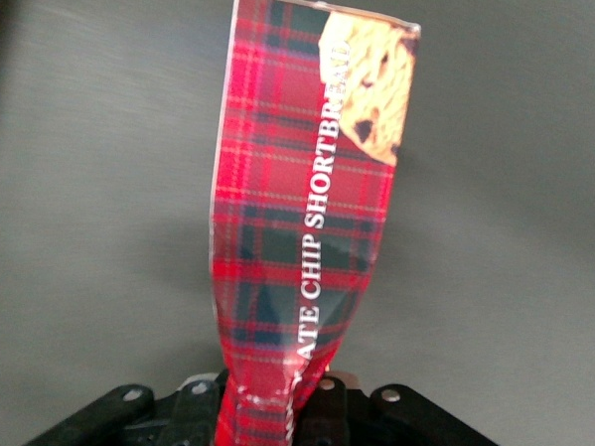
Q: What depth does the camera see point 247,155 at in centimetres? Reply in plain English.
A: In this image, the depth of point 247,155 is roughly 8.9cm.
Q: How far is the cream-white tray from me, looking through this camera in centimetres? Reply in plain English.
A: I can't see the cream-white tray here.
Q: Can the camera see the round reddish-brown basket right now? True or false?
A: false
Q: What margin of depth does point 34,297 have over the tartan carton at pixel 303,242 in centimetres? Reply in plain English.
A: The depth gap between the tartan carton at pixel 303,242 and the farther point 34,297 is 7.7cm.
